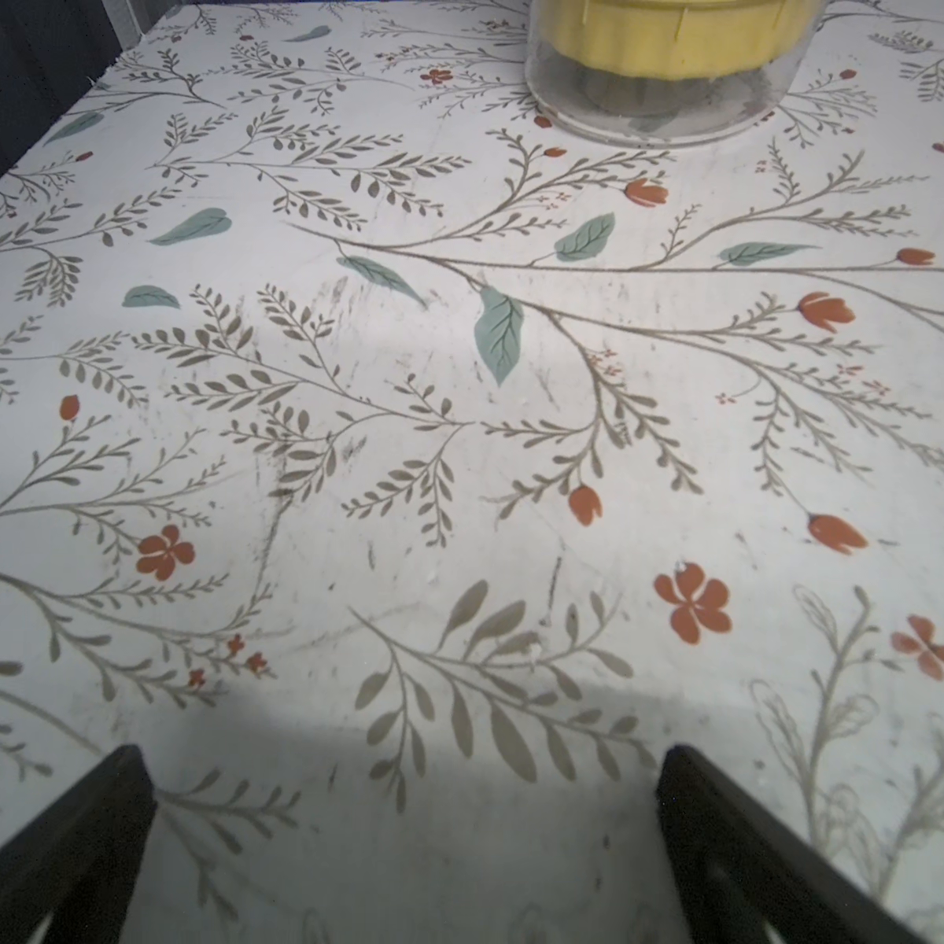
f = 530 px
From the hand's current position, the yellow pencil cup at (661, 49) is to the right.
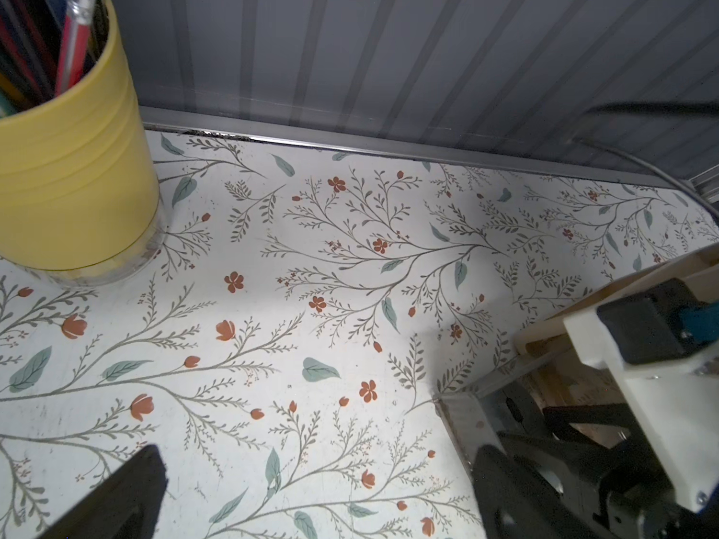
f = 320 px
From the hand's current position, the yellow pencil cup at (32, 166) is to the left.
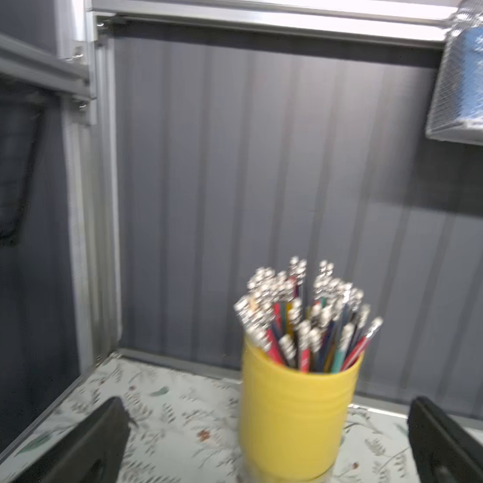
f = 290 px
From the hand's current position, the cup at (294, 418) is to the right.
